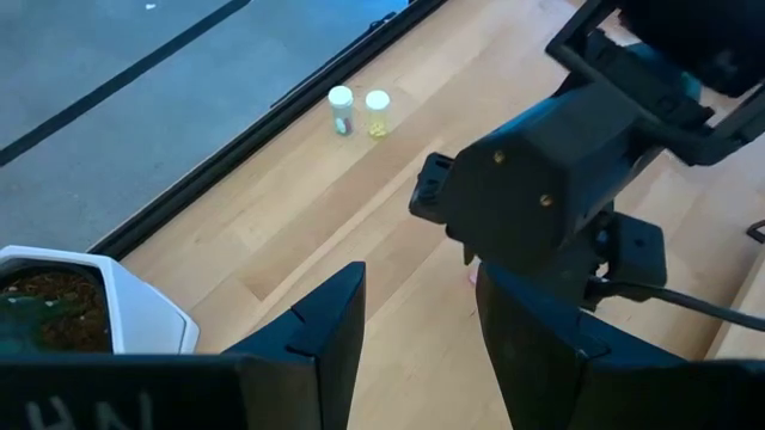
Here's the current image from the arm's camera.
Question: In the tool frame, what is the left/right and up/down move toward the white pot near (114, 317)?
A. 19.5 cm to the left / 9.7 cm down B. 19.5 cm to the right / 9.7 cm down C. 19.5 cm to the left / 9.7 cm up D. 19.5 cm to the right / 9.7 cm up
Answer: A

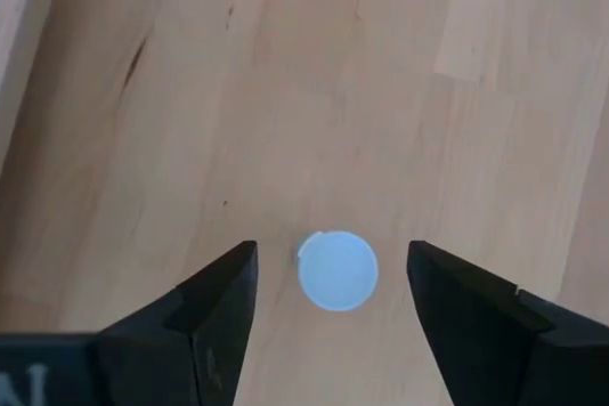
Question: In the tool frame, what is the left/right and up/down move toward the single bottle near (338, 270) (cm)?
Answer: 0.3 cm to the right / 0.6 cm down

